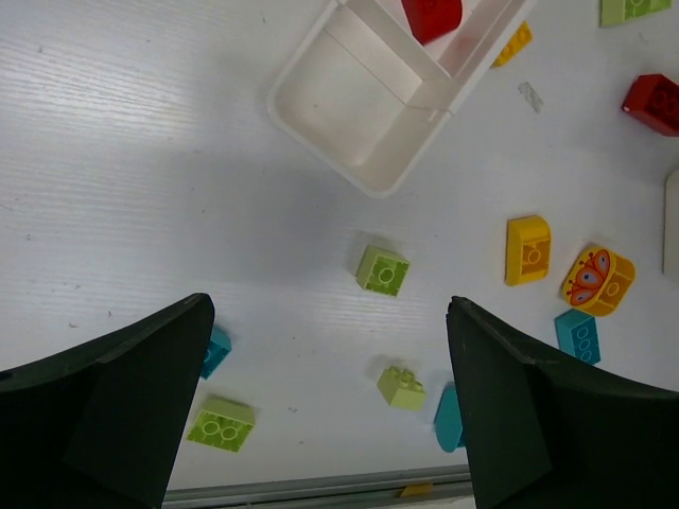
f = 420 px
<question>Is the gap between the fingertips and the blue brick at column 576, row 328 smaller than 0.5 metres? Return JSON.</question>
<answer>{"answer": true}</answer>
